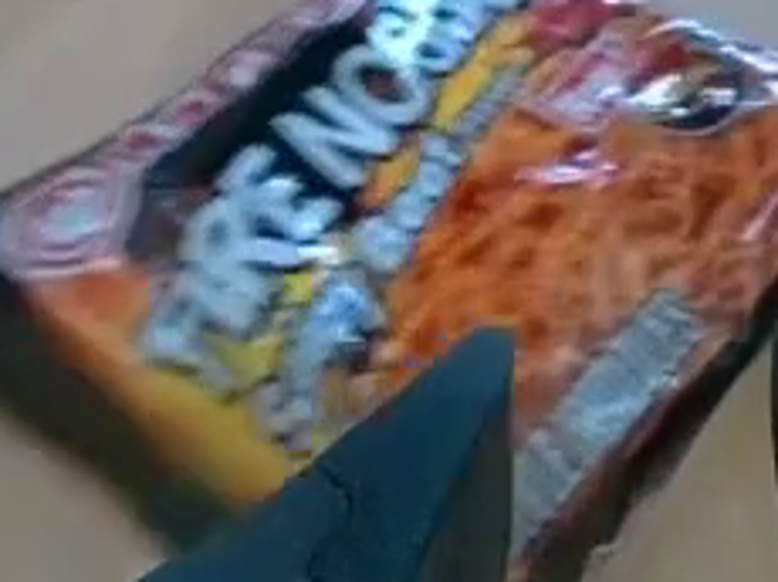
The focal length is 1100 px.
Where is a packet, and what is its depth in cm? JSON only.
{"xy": [410, 235], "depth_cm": 16.2}
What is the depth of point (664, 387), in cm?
15.5
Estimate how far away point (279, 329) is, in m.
0.151
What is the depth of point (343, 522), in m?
0.066
